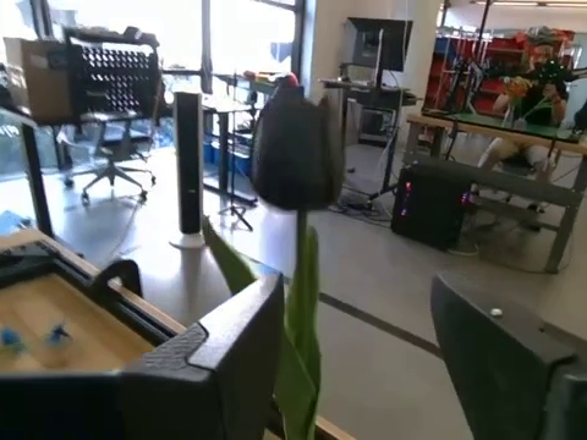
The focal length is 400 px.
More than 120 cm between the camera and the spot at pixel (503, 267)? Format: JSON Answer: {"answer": true}
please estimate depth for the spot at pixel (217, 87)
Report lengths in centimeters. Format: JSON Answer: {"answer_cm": 466.5}
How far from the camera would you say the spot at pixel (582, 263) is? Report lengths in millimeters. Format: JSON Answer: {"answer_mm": 2783}
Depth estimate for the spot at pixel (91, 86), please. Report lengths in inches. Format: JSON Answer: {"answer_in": 84.0}
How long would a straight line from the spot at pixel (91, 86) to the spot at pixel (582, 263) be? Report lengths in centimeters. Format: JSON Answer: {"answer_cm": 341.6}
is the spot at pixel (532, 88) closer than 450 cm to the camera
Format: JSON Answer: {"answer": true}
